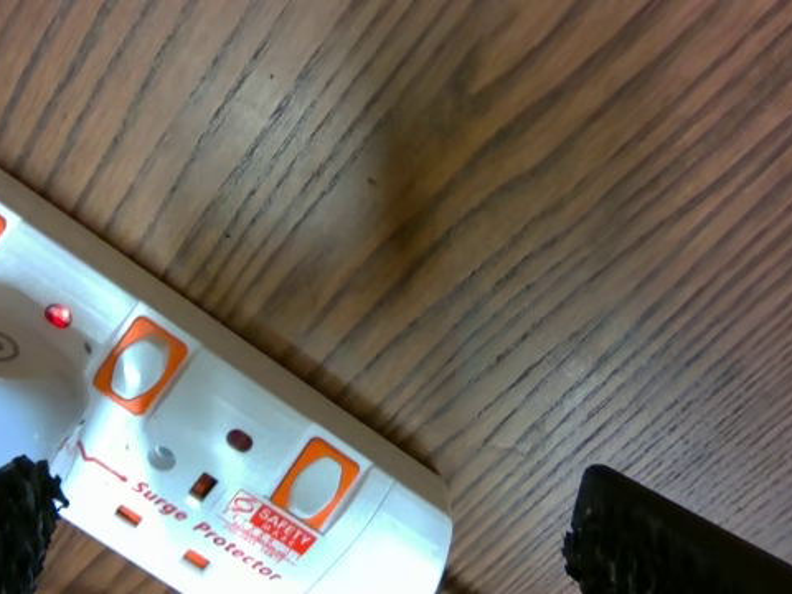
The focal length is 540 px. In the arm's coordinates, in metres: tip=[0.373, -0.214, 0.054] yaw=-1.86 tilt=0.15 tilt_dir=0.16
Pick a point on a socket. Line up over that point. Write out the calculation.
Socket: at (228, 396)
Spot straight below the gripper: (334, 355)
Gap right in the image ~ -0.026 m
Gap up in the image ~ -0.004 m
Image right, in the arm's axes = (cos(yaw), sin(yaw)) = (cos(-1.86), sin(-1.86)) = (-0.285, -0.958)
Image up, in the arm's axes = (-sin(yaw), cos(yaw)) = (0.958, -0.285)
Move = gap right * image right + gap up * image up = -0.026 * (-0.285, -0.958) + (-0.004) * (0.958, -0.285) = (0.004, 0.026) m
Target = tip + move = (0.373, -0.214) + (0.004, 0.026) = (0.377, -0.188) m
Distance to move = sqrt(0.004**2 + 0.026**2) = 0.026 m
Lined up to begin with (within 0.02 m)? 0.026 >= 0.02, so no
